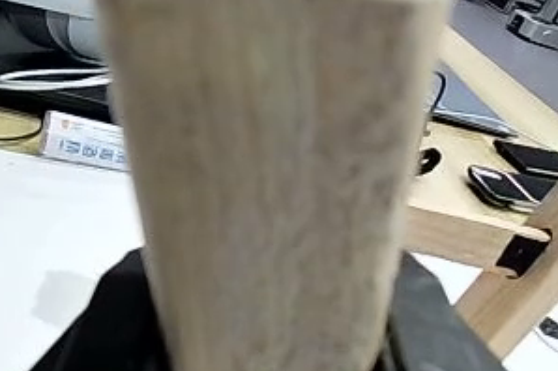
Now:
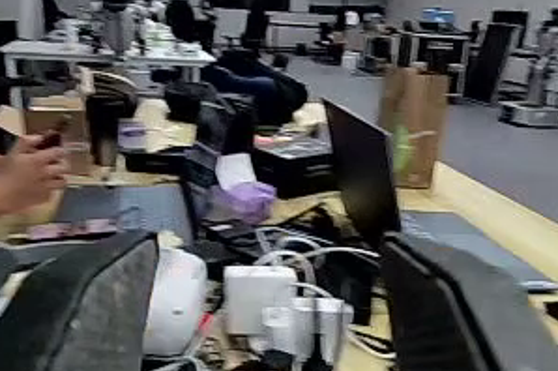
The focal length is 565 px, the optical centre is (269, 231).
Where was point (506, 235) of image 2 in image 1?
[483, 94]
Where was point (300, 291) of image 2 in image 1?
hidden
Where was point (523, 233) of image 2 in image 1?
[500, 98]
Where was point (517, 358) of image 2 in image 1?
on the gripper
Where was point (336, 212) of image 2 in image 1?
hidden
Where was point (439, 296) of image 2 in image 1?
on the gripper
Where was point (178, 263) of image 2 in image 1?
out of view
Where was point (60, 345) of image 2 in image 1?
on the gripper
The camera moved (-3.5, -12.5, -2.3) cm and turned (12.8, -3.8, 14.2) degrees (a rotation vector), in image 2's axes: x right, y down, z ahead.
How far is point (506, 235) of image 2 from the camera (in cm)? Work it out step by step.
In image 1: (483, 94)
Lens distortion: small
Corrected for the turn = (483, 94) rotated by (-12.8, 3.8, -14.2) degrees = (493, 168)
Shift in y = 168 - 235 = -67 px
Pixels from centre = 168 - 231 = -63 px
Depth = (focal length * move down - pixels from centre * move ahead) / shift = (565 * (-12.5) - (-63) * (-2.3)) / (-67) = (-7062.5 - 144.9) / (-67) = -7207.4 / (-67) = 107.6 cm
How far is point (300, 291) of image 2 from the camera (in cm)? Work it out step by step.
In image 1: hidden, so can't triangulate
Depth ≈ 62.9 cm
